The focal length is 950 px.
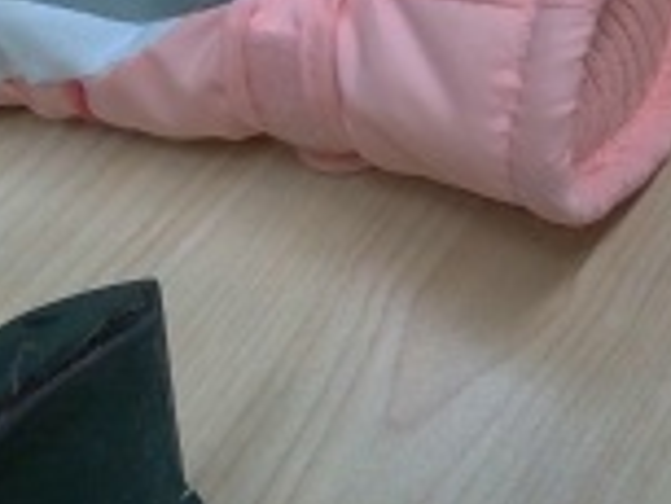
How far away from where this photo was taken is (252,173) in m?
0.18

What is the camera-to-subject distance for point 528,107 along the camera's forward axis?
0.425 ft

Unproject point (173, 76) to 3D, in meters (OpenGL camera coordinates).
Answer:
(-0.026, 0.030, -0.174)

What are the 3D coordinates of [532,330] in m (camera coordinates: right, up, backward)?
(0.030, -0.012, -0.141)

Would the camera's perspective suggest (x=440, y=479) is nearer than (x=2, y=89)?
Yes

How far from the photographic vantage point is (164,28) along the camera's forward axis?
173 millimetres

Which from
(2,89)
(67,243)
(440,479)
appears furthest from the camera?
(2,89)

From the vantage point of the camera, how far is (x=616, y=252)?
0.15 metres

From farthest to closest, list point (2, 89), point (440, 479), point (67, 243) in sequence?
point (2, 89) → point (67, 243) → point (440, 479)

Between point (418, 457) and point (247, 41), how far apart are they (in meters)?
0.07

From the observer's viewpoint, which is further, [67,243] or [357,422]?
[67,243]

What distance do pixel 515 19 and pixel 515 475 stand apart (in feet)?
0.21

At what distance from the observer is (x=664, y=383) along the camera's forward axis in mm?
129

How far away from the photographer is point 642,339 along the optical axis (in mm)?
135

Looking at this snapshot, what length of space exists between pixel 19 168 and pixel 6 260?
0.02 meters

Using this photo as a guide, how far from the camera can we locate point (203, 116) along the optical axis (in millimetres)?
177

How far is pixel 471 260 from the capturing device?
0.504ft

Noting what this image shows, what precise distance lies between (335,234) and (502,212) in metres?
0.03

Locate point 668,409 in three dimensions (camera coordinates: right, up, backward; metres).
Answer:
(0.046, -0.022, -0.126)

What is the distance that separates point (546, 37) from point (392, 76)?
0.085ft

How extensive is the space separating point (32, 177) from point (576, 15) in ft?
0.37

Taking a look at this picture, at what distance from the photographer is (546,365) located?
0.14 metres
